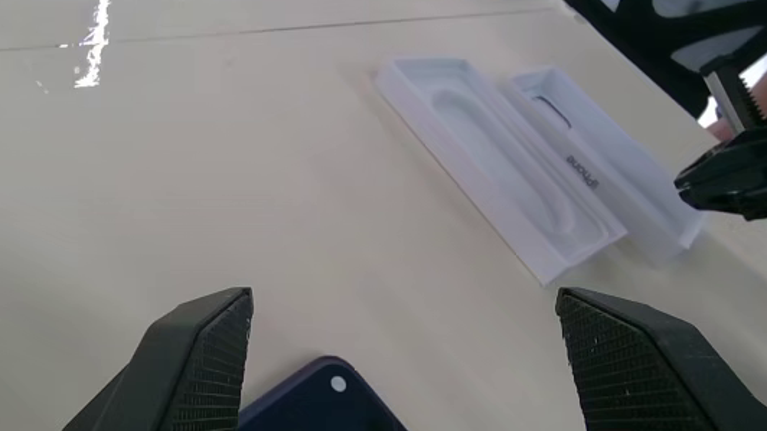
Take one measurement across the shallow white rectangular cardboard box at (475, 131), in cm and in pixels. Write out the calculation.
True size ≈ 17.4 cm
Opposite edges: (412, 59), (586, 259)
Size in pixels = √((586 − 412)² + (259 − 59)²) = 265 px
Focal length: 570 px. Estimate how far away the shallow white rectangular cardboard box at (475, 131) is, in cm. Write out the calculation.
Distance = focal length × true size ÷ size in pixels = 570 × 17.4 ÷ 265 = 37.4 cm
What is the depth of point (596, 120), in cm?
47.1
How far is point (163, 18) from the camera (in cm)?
30.1
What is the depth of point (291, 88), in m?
0.319
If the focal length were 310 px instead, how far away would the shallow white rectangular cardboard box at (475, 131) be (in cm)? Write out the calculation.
Distance = focal length × true size ÷ size in pixels = 310 × 17.4 ÷ 265 = 20.4 cm
